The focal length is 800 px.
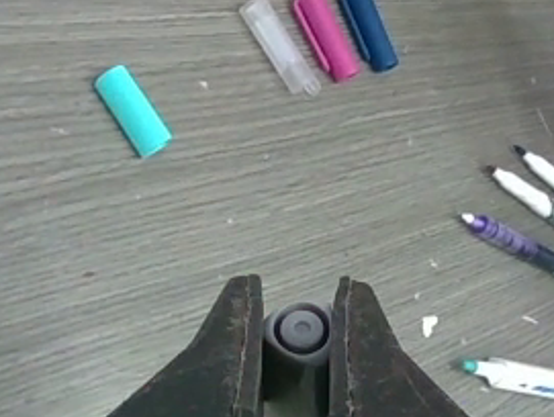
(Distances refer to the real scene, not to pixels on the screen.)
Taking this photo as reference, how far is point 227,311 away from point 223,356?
20mm

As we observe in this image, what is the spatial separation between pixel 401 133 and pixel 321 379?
0.239 meters

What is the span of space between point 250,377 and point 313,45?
9.96 inches

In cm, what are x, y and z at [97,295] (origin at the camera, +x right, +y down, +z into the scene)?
(-5.5, 2.7, 24.8)

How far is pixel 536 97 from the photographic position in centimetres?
42.2

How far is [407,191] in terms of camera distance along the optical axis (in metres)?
0.343

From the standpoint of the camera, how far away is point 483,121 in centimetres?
38.9

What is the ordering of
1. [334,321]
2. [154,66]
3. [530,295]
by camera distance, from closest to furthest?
1. [334,321]
2. [154,66]
3. [530,295]

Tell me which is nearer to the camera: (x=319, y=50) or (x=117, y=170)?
(x=117, y=170)

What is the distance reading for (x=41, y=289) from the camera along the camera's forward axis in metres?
0.240

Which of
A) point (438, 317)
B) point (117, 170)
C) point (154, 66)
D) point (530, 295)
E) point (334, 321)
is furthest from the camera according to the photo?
point (530, 295)

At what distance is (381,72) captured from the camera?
0.356 metres

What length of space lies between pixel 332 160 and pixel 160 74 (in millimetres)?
78

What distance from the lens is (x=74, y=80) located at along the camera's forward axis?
0.268m

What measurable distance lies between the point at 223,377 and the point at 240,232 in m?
0.191

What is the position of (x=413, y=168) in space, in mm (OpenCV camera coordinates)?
(60, -17, 349)

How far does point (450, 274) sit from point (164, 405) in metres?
0.268

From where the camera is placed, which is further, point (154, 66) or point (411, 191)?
point (411, 191)

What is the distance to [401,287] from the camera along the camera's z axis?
1.059 ft

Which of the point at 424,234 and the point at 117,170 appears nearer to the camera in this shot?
the point at 117,170

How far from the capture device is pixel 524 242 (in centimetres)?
36.4

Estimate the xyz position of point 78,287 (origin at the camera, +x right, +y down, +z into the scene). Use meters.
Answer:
(-0.060, 0.024, 0.246)

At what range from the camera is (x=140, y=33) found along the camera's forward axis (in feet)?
0.950
